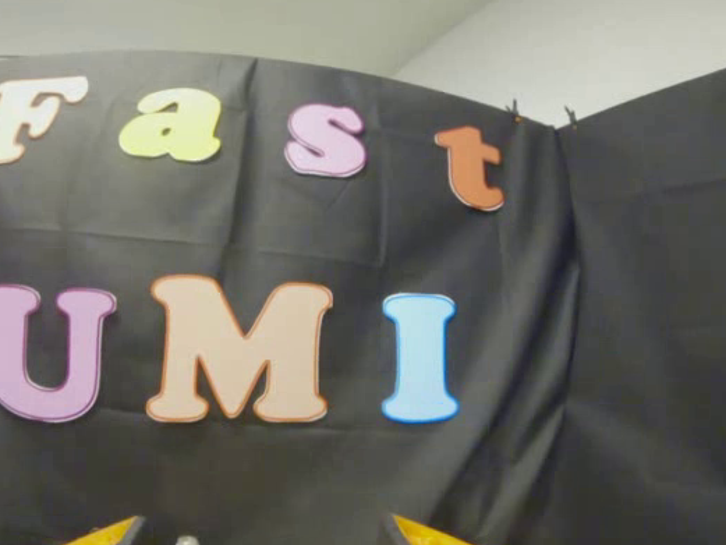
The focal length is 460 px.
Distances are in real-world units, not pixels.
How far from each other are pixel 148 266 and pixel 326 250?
0.373 meters

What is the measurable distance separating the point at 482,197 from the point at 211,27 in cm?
194.9

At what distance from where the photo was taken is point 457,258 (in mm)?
1061

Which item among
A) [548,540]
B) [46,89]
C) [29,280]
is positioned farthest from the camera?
[46,89]

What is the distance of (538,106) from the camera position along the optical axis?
155.7 centimetres

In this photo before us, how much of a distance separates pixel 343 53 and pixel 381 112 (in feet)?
5.294

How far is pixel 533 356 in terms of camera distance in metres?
1.016

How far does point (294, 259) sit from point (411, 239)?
0.277 metres

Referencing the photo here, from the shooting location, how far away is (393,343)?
934 mm

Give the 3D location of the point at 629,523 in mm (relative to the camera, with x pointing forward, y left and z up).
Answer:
(723, -623, -567)

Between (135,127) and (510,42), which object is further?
(510,42)

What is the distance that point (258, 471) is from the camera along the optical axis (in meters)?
0.764

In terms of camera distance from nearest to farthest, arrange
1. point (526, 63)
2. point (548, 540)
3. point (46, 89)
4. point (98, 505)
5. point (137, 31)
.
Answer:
point (98, 505) < point (548, 540) < point (46, 89) < point (526, 63) < point (137, 31)

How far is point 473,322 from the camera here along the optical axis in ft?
3.299

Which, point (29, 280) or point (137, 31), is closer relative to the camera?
point (29, 280)

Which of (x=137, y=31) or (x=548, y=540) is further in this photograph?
(x=137, y=31)

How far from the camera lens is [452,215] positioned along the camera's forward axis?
1.105m

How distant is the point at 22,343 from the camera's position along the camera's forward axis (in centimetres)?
71.4

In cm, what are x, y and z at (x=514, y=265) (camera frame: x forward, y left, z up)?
(110.5, -38.1, 3.1)

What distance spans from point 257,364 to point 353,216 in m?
0.429

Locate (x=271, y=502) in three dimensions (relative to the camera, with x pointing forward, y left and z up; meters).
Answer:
(0.749, 0.161, -0.497)

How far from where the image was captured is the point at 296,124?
3.544 ft

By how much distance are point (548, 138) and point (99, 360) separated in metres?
1.421
